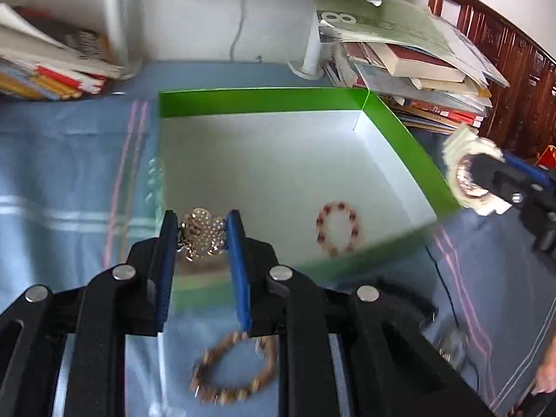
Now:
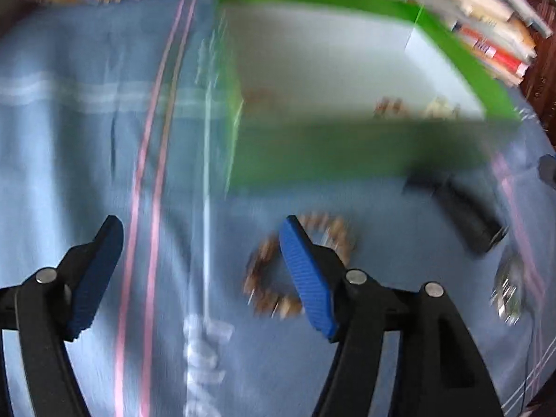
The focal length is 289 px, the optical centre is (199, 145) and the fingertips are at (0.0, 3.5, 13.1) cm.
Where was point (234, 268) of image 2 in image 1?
[183, 371]
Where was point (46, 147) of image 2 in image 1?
[22, 265]
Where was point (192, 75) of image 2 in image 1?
[144, 195]
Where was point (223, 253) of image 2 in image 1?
[175, 358]
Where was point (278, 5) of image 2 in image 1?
[222, 114]
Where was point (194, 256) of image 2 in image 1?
[152, 362]
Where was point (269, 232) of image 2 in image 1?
[209, 344]
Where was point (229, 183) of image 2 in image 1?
[176, 308]
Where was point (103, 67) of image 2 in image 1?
[66, 181]
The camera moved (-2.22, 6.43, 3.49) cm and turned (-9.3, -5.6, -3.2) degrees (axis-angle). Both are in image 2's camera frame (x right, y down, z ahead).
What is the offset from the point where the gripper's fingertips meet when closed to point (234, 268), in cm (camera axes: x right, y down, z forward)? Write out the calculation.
In image 1: (183, 371)
Lens distortion: too large to triangulate
Estimated depth ~ 15.2 cm
Right of the camera ~ 2.0 cm
Down from the camera ~ 7.0 cm
From the fingertips = (right, down, depth) - fingertips = (2.0, 7.0, 15.2) - (0.0, 3.5, 13.1) = (2.0, 3.5, 2.1) cm
If I closed now, would that point be between the fingertips? no
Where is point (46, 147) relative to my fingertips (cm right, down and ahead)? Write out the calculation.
In image 1: (22, 265)
Lens distortion: too large to triangulate
Estimated depth ~ 19.9 cm
Right of the camera ~ -11.7 cm
Down from the camera ~ 0.2 cm
From the fingertips = (right, down, depth) - fingertips = (-11.7, 0.2, 19.9) - (0.0, 3.5, 13.1) = (-11.7, -3.3, 6.8) cm
If I closed now, would that point be between the fingertips? no
